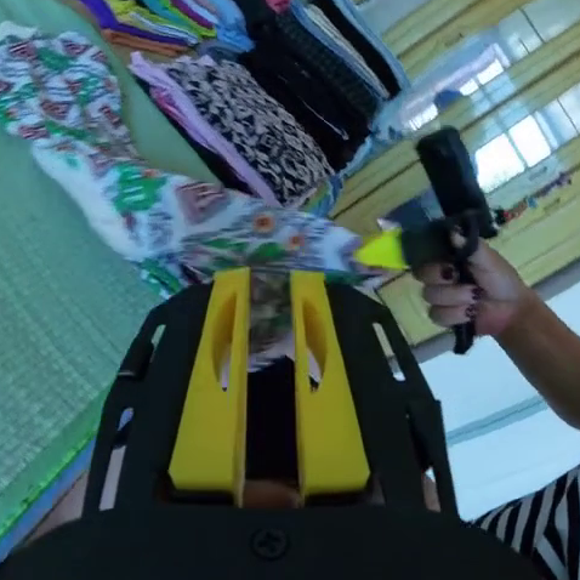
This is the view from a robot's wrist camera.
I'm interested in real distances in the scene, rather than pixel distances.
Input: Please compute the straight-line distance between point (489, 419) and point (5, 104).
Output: approximately 2.64 m
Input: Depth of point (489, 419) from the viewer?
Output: approximately 1.96 m
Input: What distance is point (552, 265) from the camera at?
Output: approximately 1.44 m
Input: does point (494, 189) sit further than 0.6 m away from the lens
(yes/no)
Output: yes
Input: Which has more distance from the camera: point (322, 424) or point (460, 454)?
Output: point (460, 454)
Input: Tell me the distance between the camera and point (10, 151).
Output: approximately 0.36 m
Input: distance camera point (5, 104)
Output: approximately 0.37 m
